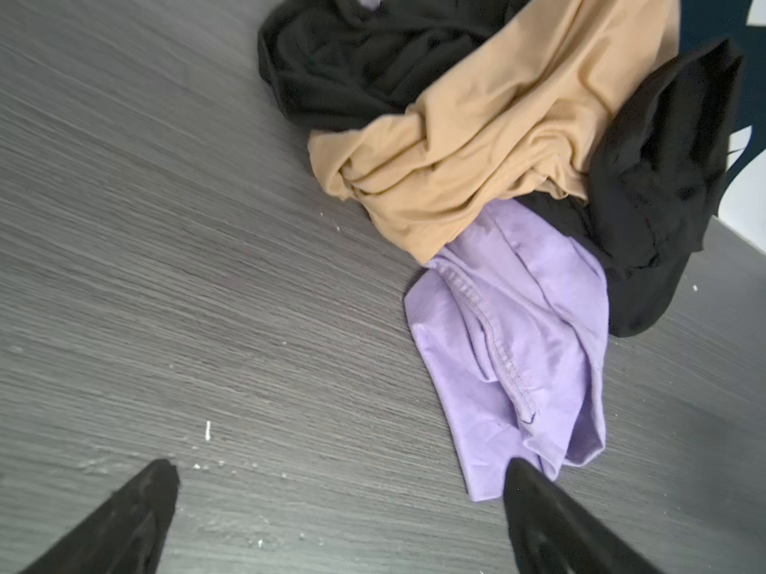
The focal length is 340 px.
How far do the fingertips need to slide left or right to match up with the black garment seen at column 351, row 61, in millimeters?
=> Looks like 15 mm to the right.
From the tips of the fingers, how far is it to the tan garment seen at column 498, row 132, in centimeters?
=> I estimate 19.3 cm.
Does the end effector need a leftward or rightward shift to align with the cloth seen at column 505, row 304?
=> That's right.
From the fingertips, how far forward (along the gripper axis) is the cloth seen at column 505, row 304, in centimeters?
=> Around 13.8 cm forward.
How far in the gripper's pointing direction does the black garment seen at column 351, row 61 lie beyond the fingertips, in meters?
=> Something like 0.201 m.
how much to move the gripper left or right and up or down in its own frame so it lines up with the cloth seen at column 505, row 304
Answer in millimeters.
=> Move the gripper 119 mm to the right and 23 mm down.
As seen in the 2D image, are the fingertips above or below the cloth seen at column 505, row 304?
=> In the 2D image, the fingertips are below the cloth seen at column 505, row 304.
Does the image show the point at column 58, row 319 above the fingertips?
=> Yes.
